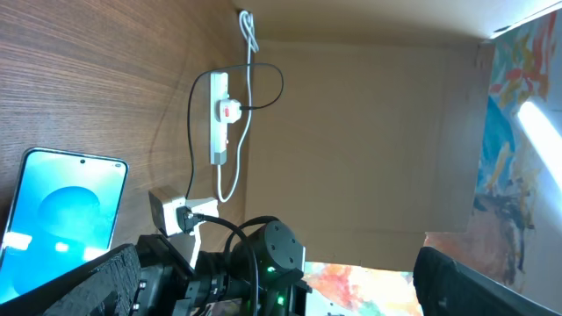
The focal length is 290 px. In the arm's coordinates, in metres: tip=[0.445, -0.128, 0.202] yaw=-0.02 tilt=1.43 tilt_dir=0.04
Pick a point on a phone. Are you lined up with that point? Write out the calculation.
Phone: at (46, 242)
Where the gripper would land if it went straight down: left of the image
Offset right in the image: about 0.079 m
Offset up in the image: about -0.081 m
Image right, in the arm's axes = (cos(yaw), sin(yaw)) = (cos(-0.02), sin(-0.02)) = (1.000, -0.020)
Image up, in the arm's axes = (-sin(yaw), cos(yaw)) = (0.020, 1.000)
Move = offset right * image right + offset up * image up = 0.079 * (1.000, -0.020) + (-0.081) * (0.020, 1.000) = (0.077, -0.083) m
New position = tip + move = (0.445, -0.128) + (0.077, -0.083) = (0.522, -0.211) m
Length of the move = sqrt(0.077^2 + (-0.083)^2) = 0.113 m
Lined up (within 0.02 m)? 0.113 >= 0.02, so no
